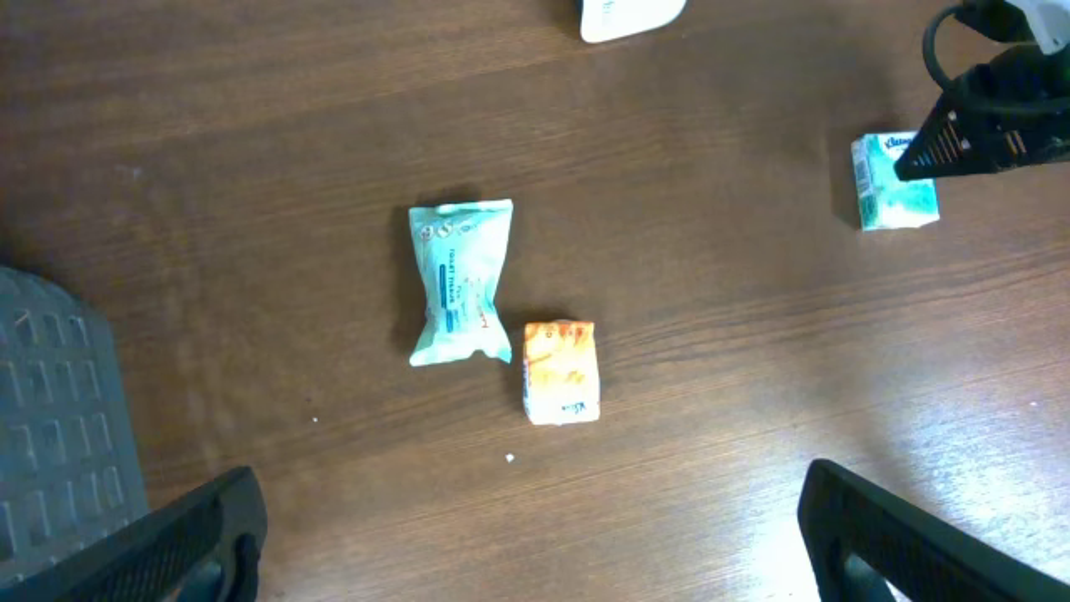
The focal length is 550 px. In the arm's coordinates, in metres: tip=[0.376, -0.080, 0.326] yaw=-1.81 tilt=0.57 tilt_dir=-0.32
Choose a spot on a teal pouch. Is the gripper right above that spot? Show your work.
Teal pouch: at (458, 231)
Where the gripper would land: (512, 392)
Gap right in the image ≈ -0.041 m
Gap up in the image ≈ 0.117 m
Image right, in the arm's axes = (cos(yaw), sin(yaw)) = (cos(-1.81), sin(-1.81)) = (-0.237, -0.972)
Image up, in the arm's axes = (-sin(yaw), cos(yaw)) = (0.972, -0.237)
Move = gap right × image right + gap up × image up = -0.041 × (-0.237, -0.972) + 0.117 × (0.972, -0.237) = (0.123, 0.012) m
New position = tip + move = (0.376, -0.080) + (0.123, 0.012) = (0.499, -0.068) m
Length of the move = √(0.123² + 0.012²) = 0.124 m
Lined up (within 0.02 m)? 0.124 ≥ 0.02, so no
